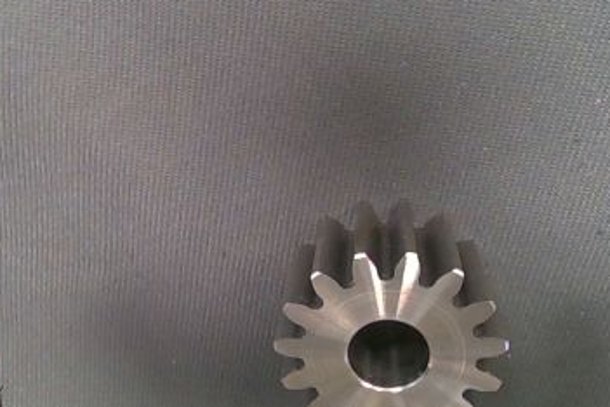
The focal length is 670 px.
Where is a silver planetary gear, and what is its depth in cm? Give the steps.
Location: (390, 310)
Opposite edges: (288, 303), (506, 345)
Size in pixels = √((506 − 288)² + (345 − 303)²) = 222 px
Actual size ≈ 3.9 cm
Depth = focal length × actual size ÷ size in pixels = 670 × 3.9 ÷ 222 = 11.8 cm
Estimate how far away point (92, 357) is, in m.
0.166
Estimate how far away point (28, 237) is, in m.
0.155
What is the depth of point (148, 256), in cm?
15.3
